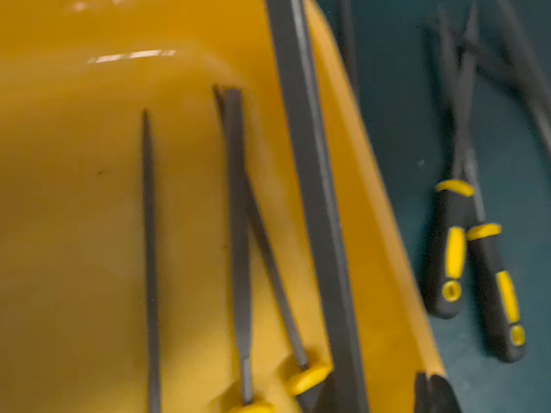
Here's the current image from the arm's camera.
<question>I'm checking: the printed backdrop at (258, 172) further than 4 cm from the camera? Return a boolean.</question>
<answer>Printed backdrop not found</answer>
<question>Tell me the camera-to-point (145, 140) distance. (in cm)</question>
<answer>20.3 cm</answer>
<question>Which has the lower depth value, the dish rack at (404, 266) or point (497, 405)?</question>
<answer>Not in the image</answer>
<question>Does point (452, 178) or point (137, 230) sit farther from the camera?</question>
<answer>Point (452, 178)</answer>
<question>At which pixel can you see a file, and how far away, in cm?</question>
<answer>(296, 89), 6.4 cm</answer>
